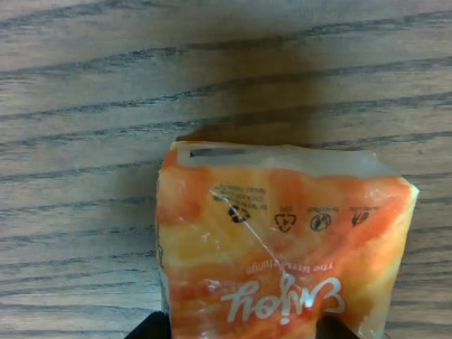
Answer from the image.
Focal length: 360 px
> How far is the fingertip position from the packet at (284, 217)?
37 mm
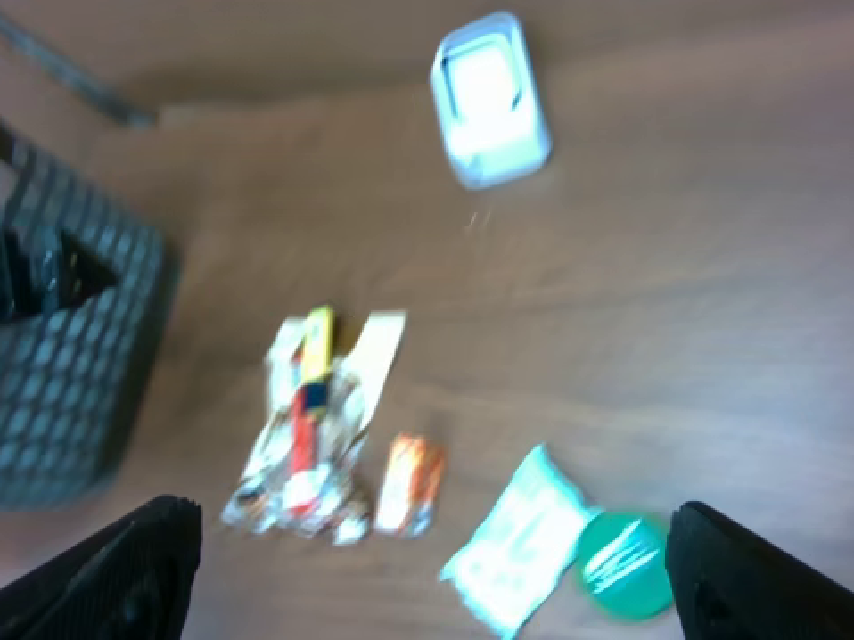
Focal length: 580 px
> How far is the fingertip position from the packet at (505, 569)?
398 mm
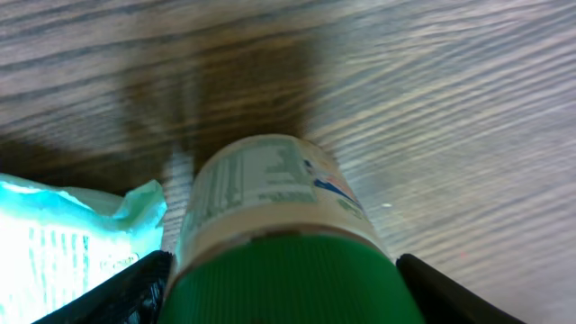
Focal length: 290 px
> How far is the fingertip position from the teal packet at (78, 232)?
68 mm
